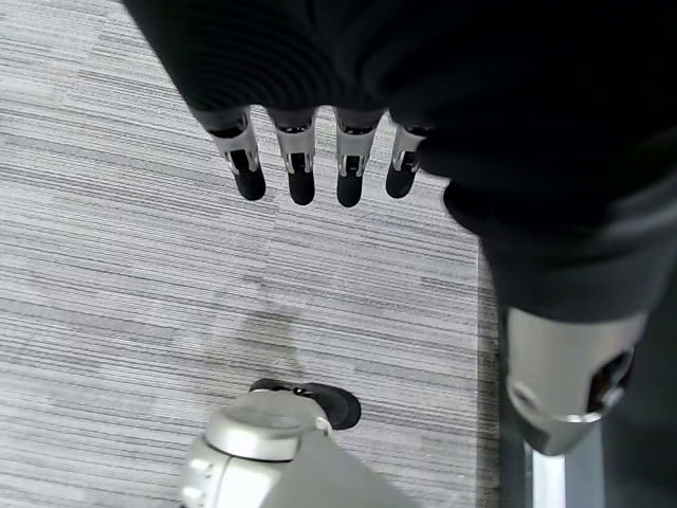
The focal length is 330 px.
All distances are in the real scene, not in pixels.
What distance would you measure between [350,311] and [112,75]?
0.709m

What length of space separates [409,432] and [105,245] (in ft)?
2.090

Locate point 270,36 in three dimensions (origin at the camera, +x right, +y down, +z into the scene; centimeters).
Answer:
(-1.5, -4.5, 6.4)

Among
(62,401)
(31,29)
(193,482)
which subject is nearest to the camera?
(193,482)

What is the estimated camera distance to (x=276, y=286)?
24.53 inches

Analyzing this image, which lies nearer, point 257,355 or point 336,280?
point 257,355

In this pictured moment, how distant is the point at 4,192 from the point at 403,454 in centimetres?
85.4

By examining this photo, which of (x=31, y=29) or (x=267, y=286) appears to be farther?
(x=31, y=29)

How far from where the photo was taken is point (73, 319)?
0.553 meters

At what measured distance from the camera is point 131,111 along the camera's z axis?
2.245 ft

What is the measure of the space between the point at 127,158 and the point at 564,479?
2.991ft

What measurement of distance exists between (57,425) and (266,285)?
37.9cm

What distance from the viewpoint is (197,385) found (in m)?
0.554

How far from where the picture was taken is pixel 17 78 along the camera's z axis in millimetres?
669

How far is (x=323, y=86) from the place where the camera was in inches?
3.09

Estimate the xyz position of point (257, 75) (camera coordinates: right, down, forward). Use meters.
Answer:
(-0.020, -0.045, 0.077)

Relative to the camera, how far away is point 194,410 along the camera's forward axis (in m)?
0.543

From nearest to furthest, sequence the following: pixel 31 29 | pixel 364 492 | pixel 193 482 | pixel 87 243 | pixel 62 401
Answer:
1. pixel 364 492
2. pixel 193 482
3. pixel 62 401
4. pixel 87 243
5. pixel 31 29

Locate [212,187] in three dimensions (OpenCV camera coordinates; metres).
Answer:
(-0.266, -0.168, 0.661)

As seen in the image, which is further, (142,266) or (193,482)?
(142,266)

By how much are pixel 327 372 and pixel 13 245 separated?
59.0cm

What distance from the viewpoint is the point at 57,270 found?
22.51 inches

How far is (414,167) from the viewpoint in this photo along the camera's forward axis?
0.184m
